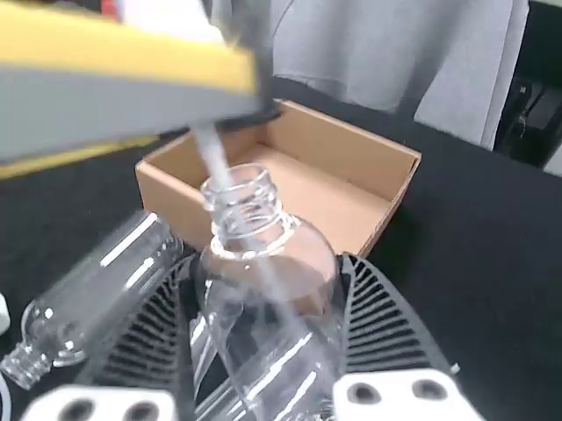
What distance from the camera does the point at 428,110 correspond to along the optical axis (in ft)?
1.883

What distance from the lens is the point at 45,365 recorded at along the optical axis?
0.654 ft

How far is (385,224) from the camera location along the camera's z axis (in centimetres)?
30.0

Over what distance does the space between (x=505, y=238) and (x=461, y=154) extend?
0.116 metres

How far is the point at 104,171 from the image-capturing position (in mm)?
339

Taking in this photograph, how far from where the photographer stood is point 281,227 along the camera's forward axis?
0.111m

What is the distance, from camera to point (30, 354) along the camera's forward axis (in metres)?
0.194

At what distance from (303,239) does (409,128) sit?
362mm

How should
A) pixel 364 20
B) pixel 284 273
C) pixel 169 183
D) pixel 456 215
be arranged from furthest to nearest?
pixel 364 20, pixel 456 215, pixel 169 183, pixel 284 273

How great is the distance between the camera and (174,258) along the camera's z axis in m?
0.263

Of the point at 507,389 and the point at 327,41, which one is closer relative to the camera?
the point at 507,389

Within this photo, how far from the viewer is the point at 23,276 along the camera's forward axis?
9.99 inches

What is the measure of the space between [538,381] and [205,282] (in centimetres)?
22.8

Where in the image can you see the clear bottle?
[264, 303]

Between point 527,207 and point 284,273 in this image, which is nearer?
point 284,273

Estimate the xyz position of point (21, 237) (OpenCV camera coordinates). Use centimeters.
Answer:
(-17.6, 2.2, 27.8)

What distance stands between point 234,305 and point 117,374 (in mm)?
36

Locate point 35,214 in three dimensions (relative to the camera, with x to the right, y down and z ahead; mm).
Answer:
(-177, 6, 295)
